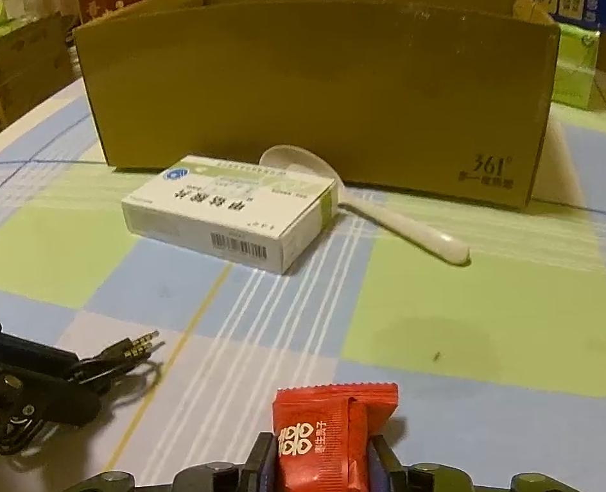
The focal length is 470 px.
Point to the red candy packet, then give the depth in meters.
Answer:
(325,465), 0.109 meters

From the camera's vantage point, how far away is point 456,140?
28.9 centimetres

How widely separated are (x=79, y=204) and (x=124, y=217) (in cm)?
7.5

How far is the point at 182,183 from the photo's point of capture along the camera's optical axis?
303 mm

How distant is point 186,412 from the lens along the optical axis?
7.52 inches

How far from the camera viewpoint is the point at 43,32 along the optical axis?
114.9 cm

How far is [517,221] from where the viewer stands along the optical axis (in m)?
0.295

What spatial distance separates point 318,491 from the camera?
10.5 centimetres

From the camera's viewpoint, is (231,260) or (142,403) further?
(231,260)

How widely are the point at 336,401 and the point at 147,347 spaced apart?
122 mm

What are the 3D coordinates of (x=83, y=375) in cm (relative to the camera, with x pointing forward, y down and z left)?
(18.6, 5.3, 9.5)

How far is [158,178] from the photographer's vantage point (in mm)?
313

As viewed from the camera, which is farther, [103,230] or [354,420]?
[103,230]

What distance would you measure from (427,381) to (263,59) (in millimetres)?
220

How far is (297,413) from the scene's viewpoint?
0.399ft

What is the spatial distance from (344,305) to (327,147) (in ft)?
0.418

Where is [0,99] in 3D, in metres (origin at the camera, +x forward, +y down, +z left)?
(1.007, -0.408, 0.764)

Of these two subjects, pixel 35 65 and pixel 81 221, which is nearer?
pixel 81 221
